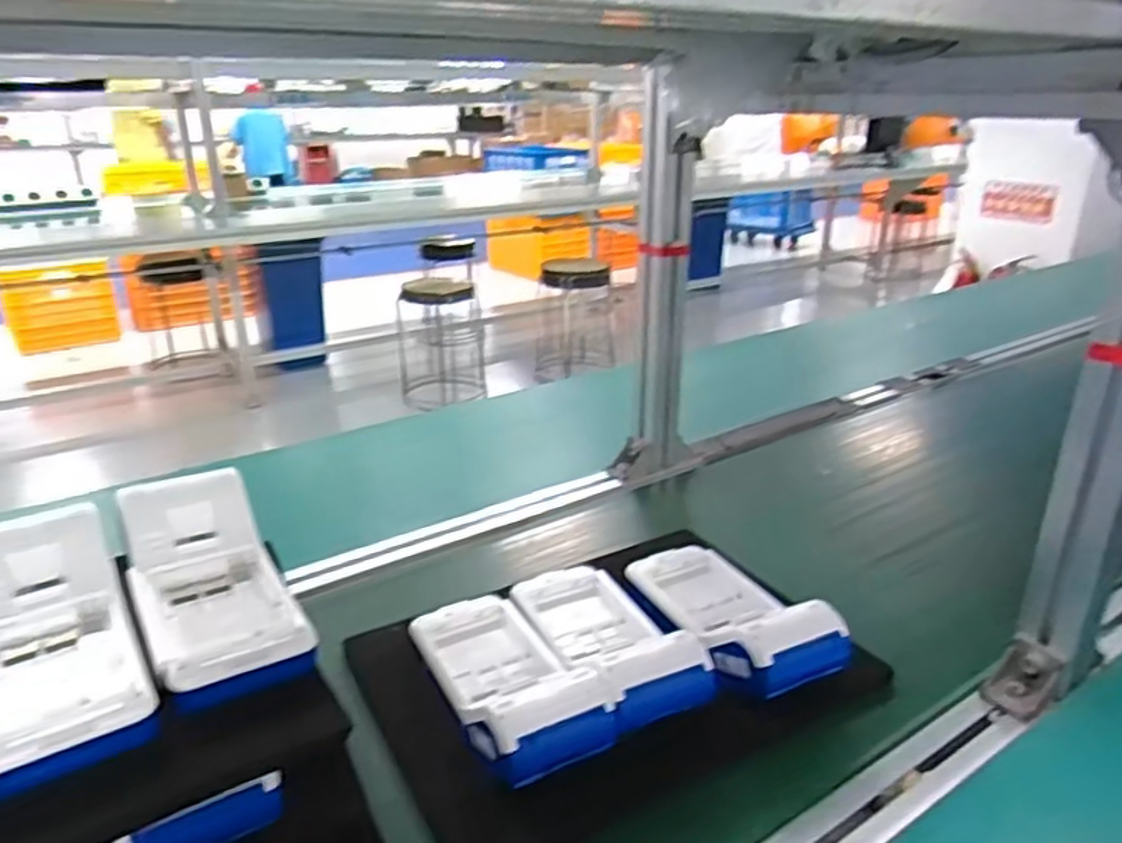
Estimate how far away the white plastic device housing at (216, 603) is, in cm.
47.7
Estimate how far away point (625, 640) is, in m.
0.574
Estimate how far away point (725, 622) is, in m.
0.598
